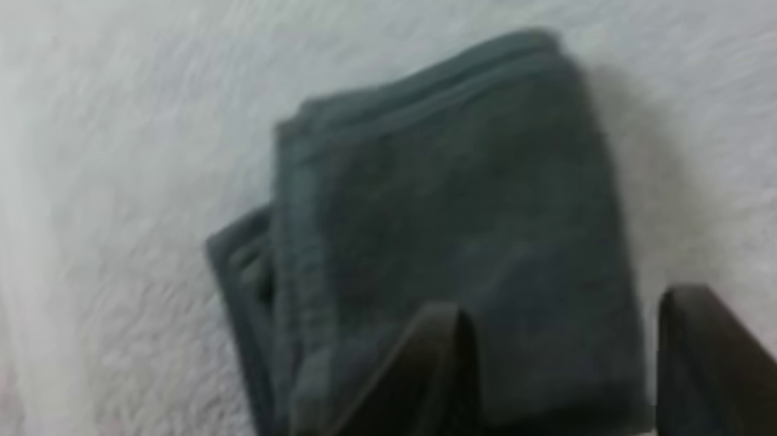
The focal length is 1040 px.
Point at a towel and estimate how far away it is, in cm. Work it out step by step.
Pixel: (450, 183)
Opposite edges: (233, 330), (621, 230)
Apparent size = sqrt((621 - 233)^2 + (330 - 230)^2) = 401 px
True size: about 16.4 cm
Depth = focal length * true size / apparent size = 1040 * 16.4 / 401 = 42.5 cm
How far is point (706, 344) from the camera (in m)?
0.085
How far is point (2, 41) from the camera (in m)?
0.488
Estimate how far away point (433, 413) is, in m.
0.078
